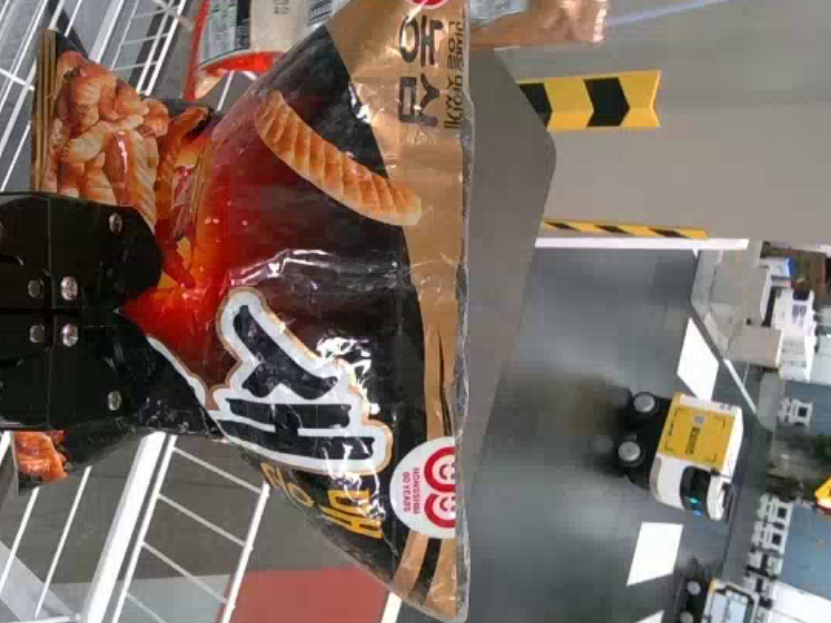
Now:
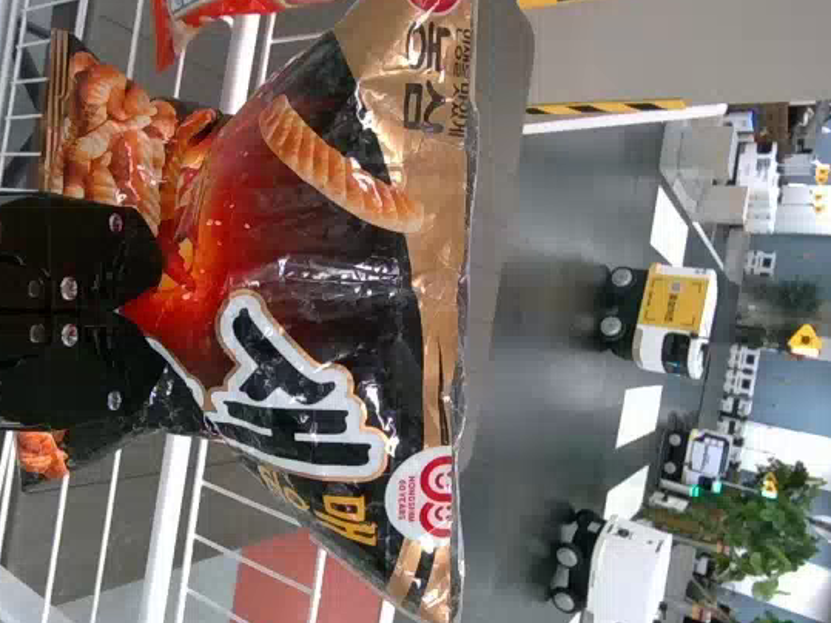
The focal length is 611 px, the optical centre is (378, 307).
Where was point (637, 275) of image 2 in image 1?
[660, 402]
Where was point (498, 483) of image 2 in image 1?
[495, 601]
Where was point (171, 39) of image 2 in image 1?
[195, 83]
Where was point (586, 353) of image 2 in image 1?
[600, 477]
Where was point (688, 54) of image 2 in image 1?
[707, 188]
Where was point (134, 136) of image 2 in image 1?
moved
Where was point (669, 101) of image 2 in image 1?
[692, 230]
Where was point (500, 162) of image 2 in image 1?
[511, 259]
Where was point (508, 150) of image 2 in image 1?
[519, 249]
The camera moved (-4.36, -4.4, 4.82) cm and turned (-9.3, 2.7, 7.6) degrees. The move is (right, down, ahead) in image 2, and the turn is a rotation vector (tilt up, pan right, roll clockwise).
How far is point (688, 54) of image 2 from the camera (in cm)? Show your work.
Match in image 1: (707, 188)
Lens distortion: small
Corrected for the turn = (707, 188) rotated by (9.3, -2.7, -7.6) degrees = (661, 42)
Shift in x = 661 - 688 = -27 px
Pixels from centre = 661 - 378 = 283 px
Depth = (focal length × move right - pixels from centre × move ahead) / shift = (611 × (-4.36) - 283 × 4.82) / (-27) = (-2663.96 - 1364.06) / (-27) = -4028.02 / (-27) = 149.2 cm
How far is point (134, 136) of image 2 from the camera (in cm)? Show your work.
Match in image 1: it moved, so can't triangulate
Depth by eye ≈ 21.1 cm
